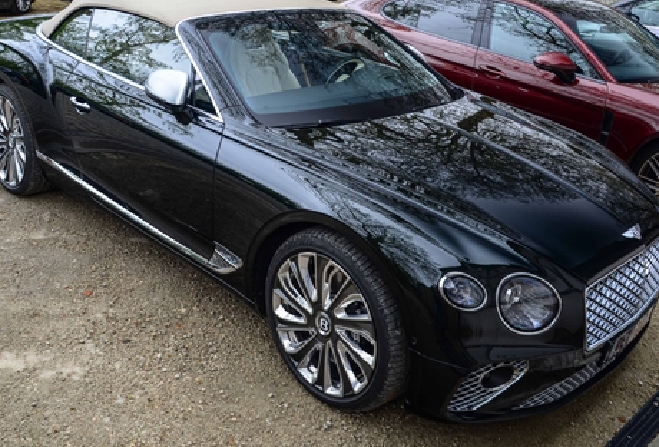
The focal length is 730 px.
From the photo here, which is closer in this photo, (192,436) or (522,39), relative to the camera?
(192,436)

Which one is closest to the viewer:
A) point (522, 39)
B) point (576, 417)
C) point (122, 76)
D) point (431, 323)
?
point (431, 323)

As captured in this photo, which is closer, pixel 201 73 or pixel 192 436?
pixel 192 436

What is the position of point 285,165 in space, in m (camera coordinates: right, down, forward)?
(-0.19, -0.25, 3.18)

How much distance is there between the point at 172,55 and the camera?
12.4 feet

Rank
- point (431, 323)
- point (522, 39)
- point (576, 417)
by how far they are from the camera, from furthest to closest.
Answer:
point (522, 39) > point (576, 417) > point (431, 323)

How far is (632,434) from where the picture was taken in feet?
10.4

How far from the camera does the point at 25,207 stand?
502 centimetres

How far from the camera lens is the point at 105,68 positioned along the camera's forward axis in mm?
4160

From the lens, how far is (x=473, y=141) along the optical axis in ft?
11.7

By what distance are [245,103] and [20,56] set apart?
2.12m

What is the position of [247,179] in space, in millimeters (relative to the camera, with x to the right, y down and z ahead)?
(-369, -196, 3264)

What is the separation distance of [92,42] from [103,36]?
0.34 ft

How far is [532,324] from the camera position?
2709mm

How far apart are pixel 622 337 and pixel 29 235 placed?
3501 millimetres

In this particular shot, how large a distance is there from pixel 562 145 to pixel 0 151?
3.80 m

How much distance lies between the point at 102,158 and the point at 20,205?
1.29 metres

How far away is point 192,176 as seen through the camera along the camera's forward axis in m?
3.52

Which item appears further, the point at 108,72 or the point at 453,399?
the point at 108,72

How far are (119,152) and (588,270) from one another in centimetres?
248

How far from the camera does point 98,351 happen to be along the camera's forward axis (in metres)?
3.50

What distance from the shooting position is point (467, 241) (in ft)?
9.08

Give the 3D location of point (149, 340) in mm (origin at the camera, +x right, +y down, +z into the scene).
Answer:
(-883, 572, 3605)
